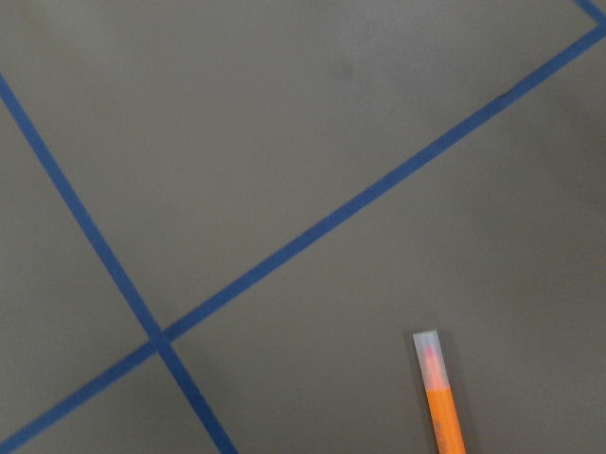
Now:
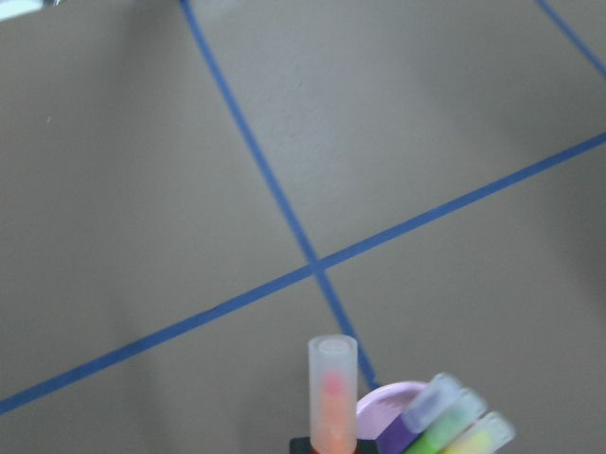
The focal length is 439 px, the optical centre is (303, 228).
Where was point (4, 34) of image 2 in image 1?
out of view
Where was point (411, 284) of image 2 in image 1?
out of view
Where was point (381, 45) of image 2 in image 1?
out of view
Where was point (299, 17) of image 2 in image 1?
out of view
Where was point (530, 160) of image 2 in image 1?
out of view
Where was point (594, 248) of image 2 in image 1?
out of view
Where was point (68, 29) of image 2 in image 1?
out of view
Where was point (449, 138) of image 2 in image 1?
out of view
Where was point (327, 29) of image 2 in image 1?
out of view
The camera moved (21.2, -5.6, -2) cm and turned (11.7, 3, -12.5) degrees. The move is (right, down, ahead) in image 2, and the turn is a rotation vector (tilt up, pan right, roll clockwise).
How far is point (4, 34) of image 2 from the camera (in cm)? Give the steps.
Same point in image 1: out of view, so can't triangulate
Estimated depth ≈ 47.2 cm
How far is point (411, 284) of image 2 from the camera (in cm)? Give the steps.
Same point in image 1: out of view, so can't triangulate
Estimated depth ≈ 38.1 cm
